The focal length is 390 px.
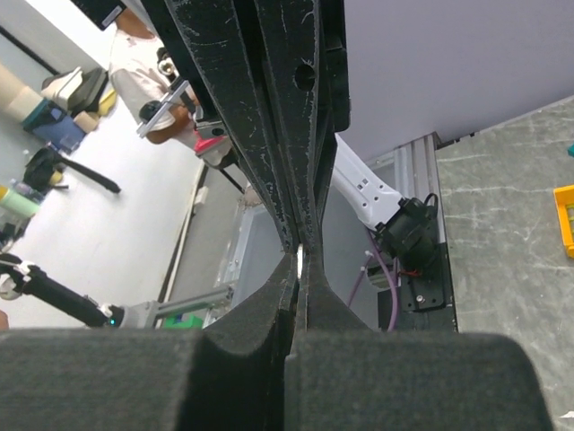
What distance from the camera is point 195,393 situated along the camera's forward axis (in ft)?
0.115

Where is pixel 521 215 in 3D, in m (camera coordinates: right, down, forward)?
(0.370, 0.001, 0.584)

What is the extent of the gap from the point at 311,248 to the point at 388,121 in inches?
28.16

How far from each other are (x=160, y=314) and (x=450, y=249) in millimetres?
774

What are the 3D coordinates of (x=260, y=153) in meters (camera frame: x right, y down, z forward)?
(-0.009, -0.023, 0.146)

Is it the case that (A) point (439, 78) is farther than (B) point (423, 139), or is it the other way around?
(B) point (423, 139)

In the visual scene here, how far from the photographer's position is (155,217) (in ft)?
9.293

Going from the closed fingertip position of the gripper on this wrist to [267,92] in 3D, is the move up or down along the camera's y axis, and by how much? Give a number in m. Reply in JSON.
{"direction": "up", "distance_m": 0.063}

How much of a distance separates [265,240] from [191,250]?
6.205 ft

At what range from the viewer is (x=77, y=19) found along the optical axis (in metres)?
2.805

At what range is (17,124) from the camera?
2.545 meters

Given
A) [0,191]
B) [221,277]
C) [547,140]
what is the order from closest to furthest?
[547,140], [221,277], [0,191]

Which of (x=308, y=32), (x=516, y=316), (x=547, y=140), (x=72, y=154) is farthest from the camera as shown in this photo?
(x=72, y=154)

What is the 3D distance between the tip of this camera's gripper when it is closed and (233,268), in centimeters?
85.5

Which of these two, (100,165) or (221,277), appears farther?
(100,165)

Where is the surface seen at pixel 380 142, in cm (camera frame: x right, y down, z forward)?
(20.9, -16.2, 84.8)

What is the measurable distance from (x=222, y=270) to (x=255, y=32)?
916mm

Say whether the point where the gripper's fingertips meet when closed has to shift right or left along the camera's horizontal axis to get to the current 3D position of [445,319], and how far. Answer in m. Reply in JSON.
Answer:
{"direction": "right", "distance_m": 0.234}

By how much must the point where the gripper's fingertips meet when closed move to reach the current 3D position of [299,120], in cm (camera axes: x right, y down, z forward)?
(-0.1, -5.3, -0.7)

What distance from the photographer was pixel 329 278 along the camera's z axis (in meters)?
0.758

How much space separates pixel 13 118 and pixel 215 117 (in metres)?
2.920

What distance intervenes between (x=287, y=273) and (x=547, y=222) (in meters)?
0.582

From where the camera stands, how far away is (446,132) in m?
0.793

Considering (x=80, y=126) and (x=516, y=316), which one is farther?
(x=80, y=126)

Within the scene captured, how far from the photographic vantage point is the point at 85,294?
91.60 inches

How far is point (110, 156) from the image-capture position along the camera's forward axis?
272.9cm

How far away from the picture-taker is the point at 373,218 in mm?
551
